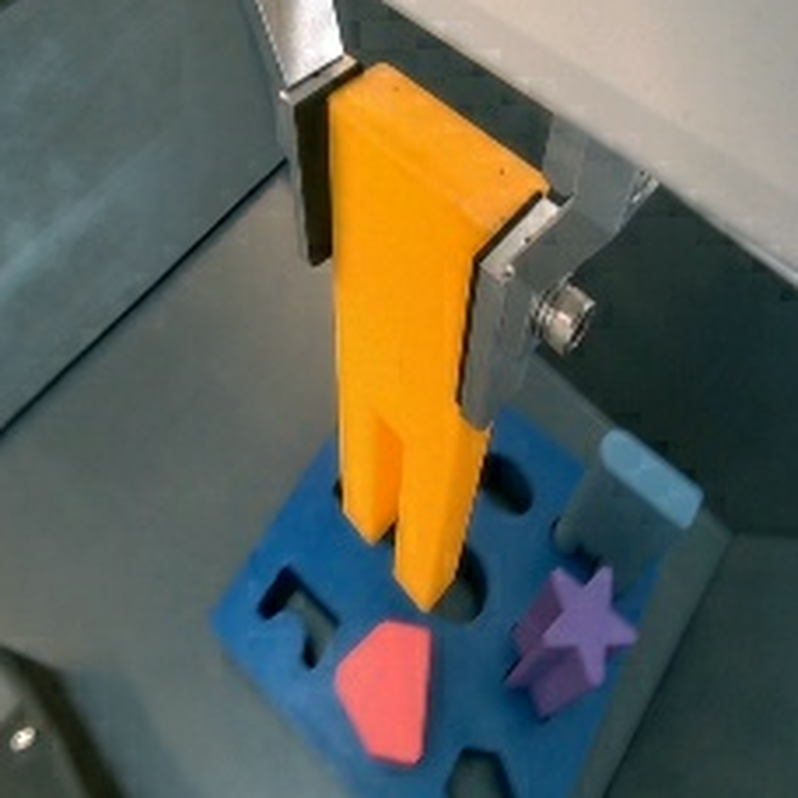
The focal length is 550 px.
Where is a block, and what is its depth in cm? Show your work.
Location: (383, 680)
Endpoints: (336, 688), (423, 694)
Size in pixels = √((423 − 336)² + (694 − 688)²) = 87 px
Physical size ≈ 4.8 cm
Depth = focal length × physical size / size in pixels = 550 × 4.8 / 87 = 30.3 cm
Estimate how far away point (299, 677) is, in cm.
34.9
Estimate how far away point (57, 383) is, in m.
0.493
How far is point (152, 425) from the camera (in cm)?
47.5
